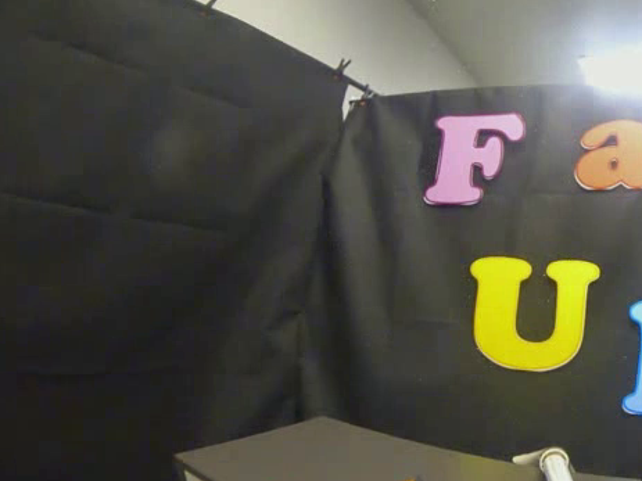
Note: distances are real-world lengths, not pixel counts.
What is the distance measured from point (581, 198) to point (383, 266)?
0.56m

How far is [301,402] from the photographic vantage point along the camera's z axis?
1154 mm

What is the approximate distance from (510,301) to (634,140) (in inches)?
23.98

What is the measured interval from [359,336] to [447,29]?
243.6cm

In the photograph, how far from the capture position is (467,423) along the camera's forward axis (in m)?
0.99

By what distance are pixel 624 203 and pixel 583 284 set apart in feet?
0.89

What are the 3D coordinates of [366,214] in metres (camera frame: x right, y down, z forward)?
(0.123, -0.080, 1.237)

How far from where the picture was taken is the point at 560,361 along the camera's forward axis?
36.21 inches

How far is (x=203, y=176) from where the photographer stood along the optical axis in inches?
41.88

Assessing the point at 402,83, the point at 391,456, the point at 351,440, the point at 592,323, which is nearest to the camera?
the point at 391,456

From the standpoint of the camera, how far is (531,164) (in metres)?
1.12

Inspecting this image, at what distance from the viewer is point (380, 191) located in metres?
1.25

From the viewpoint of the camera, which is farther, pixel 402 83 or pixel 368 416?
pixel 402 83

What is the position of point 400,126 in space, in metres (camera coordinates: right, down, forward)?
(0.210, -0.384, 1.308)

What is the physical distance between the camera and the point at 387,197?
1235mm

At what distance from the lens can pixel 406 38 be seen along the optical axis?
2.29m

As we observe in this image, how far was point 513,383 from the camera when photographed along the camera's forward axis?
96.6cm

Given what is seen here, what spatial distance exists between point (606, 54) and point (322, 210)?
101.52 inches

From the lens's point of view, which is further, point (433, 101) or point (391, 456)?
point (433, 101)

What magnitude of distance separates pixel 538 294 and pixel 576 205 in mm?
286

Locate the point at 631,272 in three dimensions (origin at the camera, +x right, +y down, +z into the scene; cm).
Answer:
(71.5, 7.6, 87.5)

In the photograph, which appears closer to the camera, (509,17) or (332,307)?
(332,307)

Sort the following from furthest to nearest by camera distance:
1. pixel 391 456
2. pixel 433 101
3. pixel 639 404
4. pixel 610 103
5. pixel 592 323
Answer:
pixel 433 101, pixel 610 103, pixel 592 323, pixel 639 404, pixel 391 456
